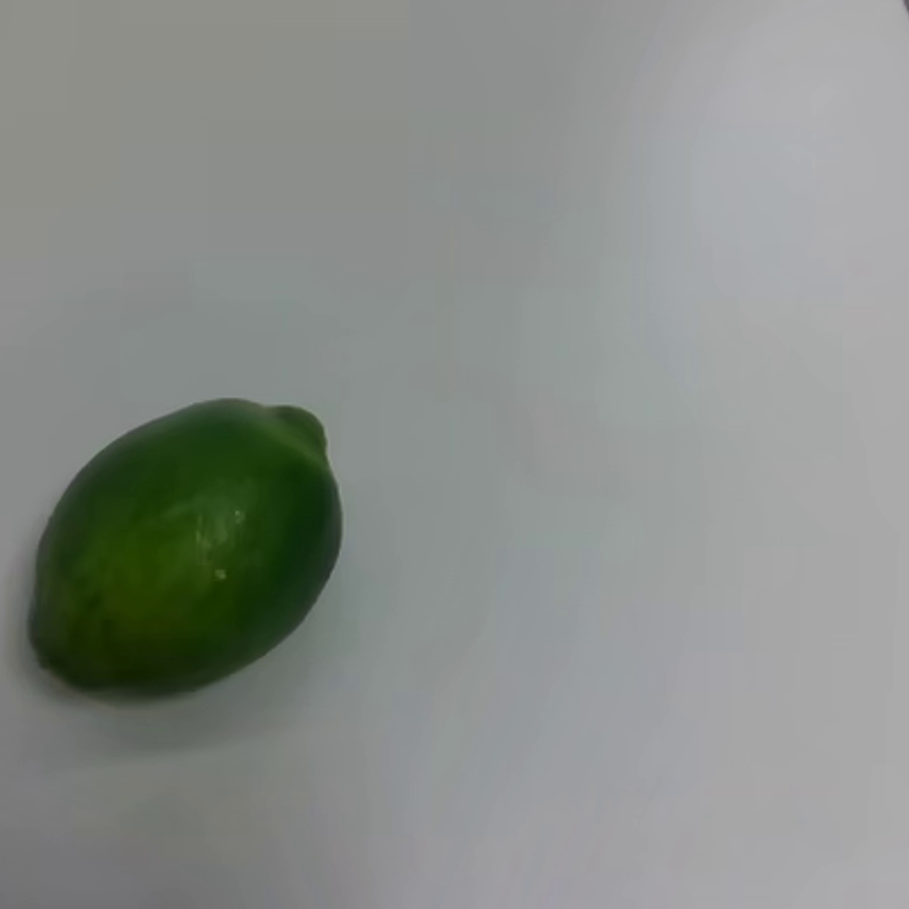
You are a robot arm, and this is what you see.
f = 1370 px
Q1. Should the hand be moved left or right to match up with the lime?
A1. left

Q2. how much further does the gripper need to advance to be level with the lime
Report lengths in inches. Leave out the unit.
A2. 7.7

